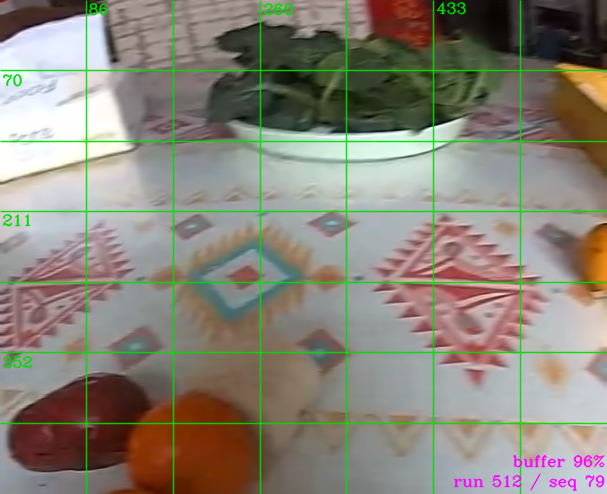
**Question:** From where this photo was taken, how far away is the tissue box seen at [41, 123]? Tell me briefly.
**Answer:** 344 mm from the camera.

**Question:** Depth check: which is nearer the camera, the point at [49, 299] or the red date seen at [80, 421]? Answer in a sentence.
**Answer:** It looks like the red date seen at [80, 421] is nearer.

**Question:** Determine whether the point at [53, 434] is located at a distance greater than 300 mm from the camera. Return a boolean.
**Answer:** False

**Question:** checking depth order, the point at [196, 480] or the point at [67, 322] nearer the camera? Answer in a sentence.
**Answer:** The point at [196, 480] is in front.

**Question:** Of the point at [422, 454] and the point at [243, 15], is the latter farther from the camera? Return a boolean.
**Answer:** True

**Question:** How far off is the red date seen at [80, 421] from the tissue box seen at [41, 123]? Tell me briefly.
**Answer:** Straight line: 282 mm.

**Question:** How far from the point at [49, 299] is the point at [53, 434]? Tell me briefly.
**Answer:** Around 113 mm, point to point.

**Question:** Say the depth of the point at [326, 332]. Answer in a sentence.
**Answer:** Its depth is about 195 mm.

